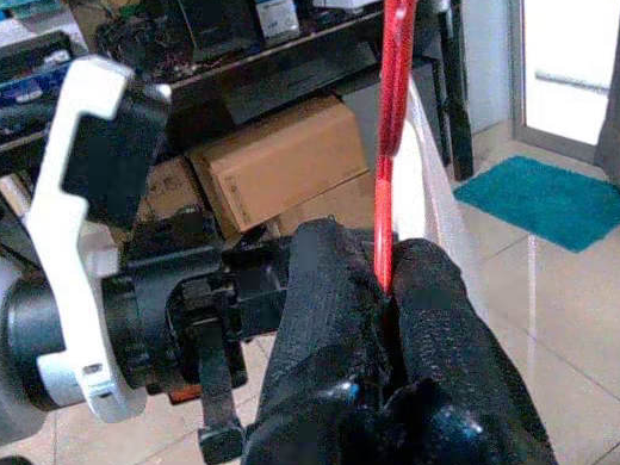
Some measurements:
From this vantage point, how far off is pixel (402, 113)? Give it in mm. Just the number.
82

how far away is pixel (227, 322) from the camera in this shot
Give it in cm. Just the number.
17.4

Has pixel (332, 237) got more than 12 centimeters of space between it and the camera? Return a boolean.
False

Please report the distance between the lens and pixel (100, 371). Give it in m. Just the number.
0.159

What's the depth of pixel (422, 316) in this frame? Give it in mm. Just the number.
68

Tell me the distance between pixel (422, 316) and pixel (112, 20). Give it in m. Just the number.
1.490

